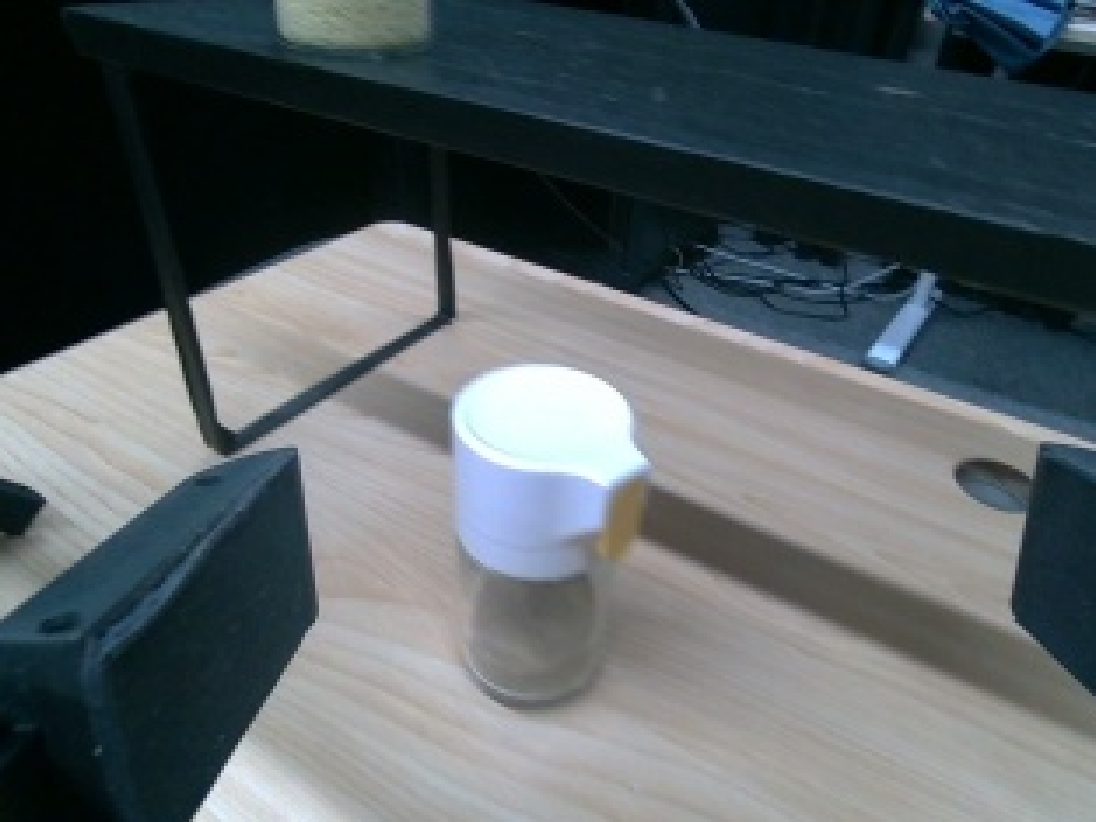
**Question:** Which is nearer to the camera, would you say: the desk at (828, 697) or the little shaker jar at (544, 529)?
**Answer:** The little shaker jar is closer to the camera.

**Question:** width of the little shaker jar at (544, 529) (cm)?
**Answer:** 6.0 cm or so.

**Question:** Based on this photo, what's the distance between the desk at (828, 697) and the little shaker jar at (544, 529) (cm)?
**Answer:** I'd say 15.2 cm.

